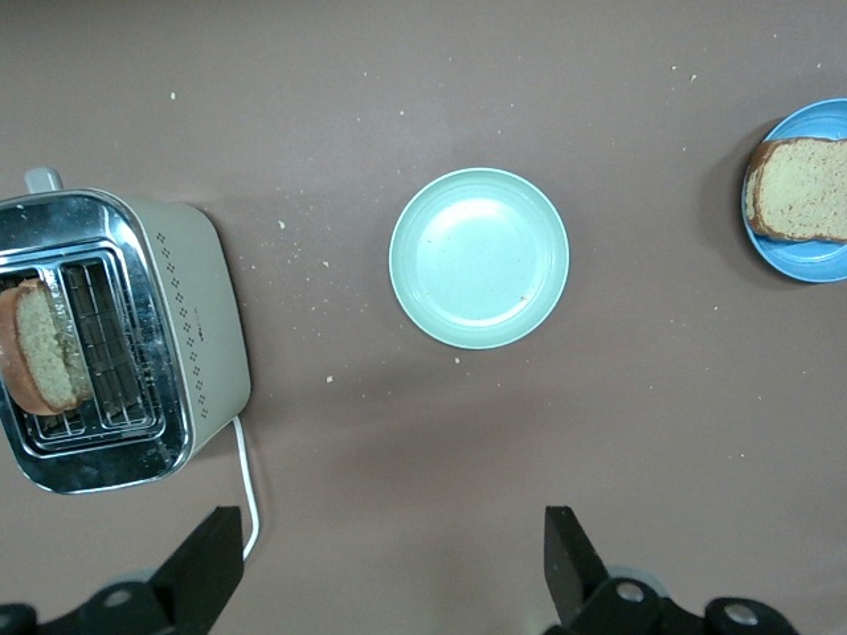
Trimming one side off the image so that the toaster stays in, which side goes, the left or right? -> right
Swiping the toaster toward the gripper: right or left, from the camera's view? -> right
